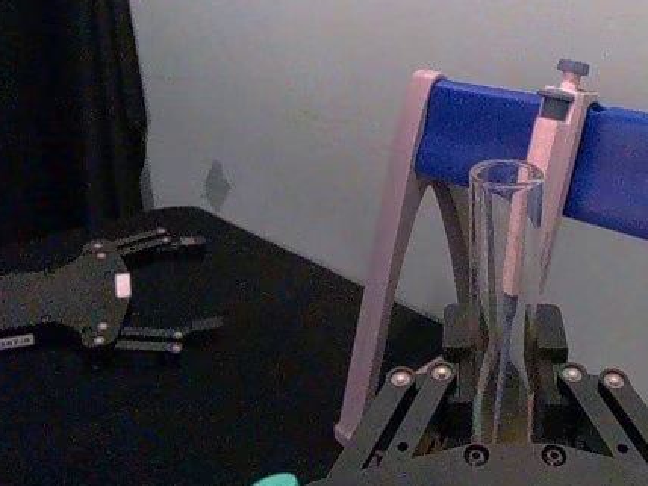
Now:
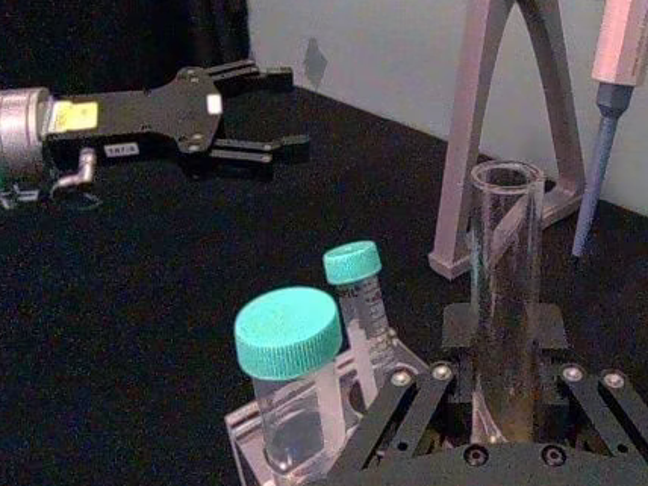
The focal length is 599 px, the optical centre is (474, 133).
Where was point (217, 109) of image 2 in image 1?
[126, 292]
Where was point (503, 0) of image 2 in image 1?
[418, 185]
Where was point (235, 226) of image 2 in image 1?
[126, 391]
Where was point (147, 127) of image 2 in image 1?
[47, 317]
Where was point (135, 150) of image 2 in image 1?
[30, 341]
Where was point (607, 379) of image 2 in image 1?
on the gripper
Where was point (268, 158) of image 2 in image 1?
[178, 347]
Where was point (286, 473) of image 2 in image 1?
out of view
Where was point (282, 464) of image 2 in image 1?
out of view
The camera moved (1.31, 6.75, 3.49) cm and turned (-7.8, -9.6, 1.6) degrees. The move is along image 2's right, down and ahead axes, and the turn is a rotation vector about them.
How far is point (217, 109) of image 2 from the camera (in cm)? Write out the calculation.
In image 1: (126, 292)
Lens distortion: small
With the camera's turn undone = (126, 292) rotated by (7.8, 9.6, -1.6) degrees = (259, 206)
Disparity in y = 206 - 109 = 97 px
Pixels from centre = 206 - 133 = 73 px
Depth = (focal length * move down - pixels from centre * move ahead) / disparity = (599 * 6.75 - 73 * 3.49) / 97 = (4043.25 - 254.77) / 97 = 3788.48 / 97 = 39.1 cm
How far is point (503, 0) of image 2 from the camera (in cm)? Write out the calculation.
In image 1: (418, 185)
Lens distortion: small
With the camera's turn undone = (418, 185) rotated by (7.8, 9.6, -1.6) degrees = (519, 103)
Disparity in y = 103 - 0 = 103 px
Pixels from centre = 103 - 133 = -30 px
Depth = (focal length * move down - pixels from centre * move ahead) / disparity = (599 * 6.75 - (-30) * 3.49) / 103 = (4043.25 - (-104.7)) / 103 = 4147.95 / 103 = 40.3 cm
